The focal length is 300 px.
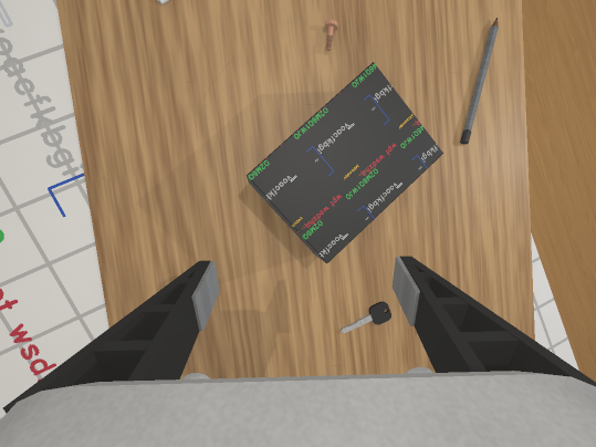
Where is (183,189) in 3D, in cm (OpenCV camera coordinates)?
(-10.1, -2.9, 27.0)

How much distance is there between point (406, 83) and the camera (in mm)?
293

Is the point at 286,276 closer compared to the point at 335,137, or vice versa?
the point at 335,137

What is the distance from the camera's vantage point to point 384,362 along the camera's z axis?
30.1 cm

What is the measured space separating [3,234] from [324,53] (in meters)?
0.312

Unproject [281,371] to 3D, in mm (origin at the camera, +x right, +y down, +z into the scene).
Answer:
(-16, 142, 287)

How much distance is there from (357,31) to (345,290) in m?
0.244

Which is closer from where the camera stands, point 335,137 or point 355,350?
point 335,137

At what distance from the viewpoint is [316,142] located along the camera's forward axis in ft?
0.745

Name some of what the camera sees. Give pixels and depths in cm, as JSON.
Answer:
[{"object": "key", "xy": [374, 315], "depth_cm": 29.4}, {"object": "box", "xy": [345, 164], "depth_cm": 23.0}, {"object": "bolt", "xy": [331, 29], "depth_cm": 27.3}, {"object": "pencil", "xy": [479, 83], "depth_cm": 29.6}]

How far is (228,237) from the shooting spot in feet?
0.907

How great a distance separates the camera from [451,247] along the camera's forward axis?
1.004 feet

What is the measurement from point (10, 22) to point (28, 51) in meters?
0.024

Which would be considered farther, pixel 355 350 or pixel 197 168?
pixel 355 350

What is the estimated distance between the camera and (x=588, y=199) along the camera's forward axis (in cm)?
102.7

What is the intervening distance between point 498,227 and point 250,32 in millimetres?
308

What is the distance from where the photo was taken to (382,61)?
0.289 metres

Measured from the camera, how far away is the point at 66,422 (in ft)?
0.116
